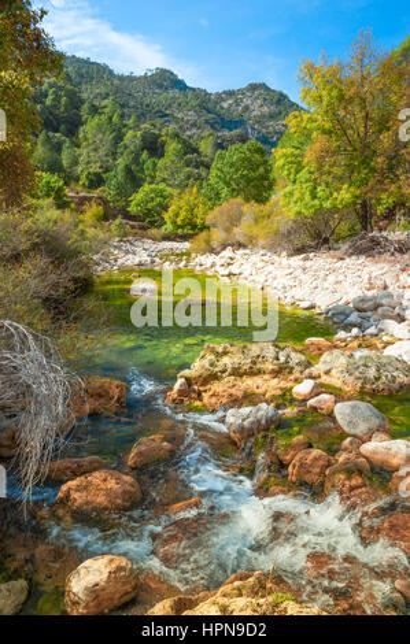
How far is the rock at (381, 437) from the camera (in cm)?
455.9
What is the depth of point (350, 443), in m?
4.475
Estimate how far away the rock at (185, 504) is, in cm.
378.9
